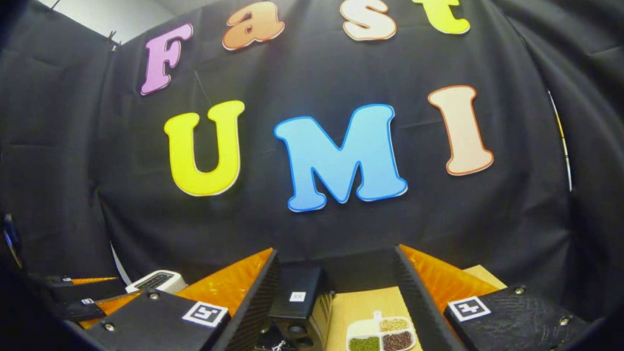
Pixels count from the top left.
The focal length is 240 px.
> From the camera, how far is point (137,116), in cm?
69.3 cm.
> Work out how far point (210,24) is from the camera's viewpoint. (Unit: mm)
693 mm.
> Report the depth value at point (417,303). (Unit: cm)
9.0 cm.
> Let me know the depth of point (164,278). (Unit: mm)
575 mm.
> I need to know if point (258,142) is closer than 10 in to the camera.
No.
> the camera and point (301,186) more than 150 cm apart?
No.
